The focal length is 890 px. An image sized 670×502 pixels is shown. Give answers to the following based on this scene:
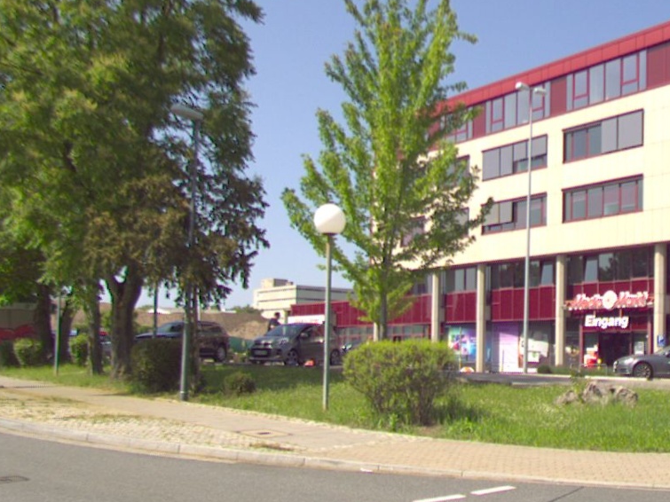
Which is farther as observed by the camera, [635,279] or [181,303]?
[635,279]

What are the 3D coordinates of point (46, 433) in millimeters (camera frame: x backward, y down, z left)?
(-13679, 2625, 4170)

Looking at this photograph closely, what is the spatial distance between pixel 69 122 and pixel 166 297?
3938mm

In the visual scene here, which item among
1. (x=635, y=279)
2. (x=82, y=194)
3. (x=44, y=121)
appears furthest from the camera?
(x=635, y=279)

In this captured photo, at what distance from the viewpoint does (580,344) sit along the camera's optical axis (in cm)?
5092

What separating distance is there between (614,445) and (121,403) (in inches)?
461

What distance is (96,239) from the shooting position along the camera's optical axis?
20.1 meters

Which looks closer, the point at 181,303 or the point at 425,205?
the point at 425,205

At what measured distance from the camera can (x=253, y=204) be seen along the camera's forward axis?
20412mm

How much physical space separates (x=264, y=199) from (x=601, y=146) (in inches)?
1323

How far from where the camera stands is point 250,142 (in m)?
22.1

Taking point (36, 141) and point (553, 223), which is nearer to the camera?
point (36, 141)

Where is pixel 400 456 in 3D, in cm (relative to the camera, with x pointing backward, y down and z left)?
(-1021, 233, -77)

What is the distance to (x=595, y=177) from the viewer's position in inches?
1951

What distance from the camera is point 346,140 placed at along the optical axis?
711 inches

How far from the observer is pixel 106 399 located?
20761 millimetres

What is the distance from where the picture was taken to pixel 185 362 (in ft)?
63.5

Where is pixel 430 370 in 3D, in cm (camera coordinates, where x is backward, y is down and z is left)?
(-1274, 168, -140)

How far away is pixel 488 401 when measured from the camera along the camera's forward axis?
15.1 metres

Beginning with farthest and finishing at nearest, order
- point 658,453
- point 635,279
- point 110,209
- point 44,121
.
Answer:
point 635,279, point 110,209, point 44,121, point 658,453

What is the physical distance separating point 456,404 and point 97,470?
573cm

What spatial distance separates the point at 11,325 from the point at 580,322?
30.3 metres

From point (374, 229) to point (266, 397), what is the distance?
3.94 m
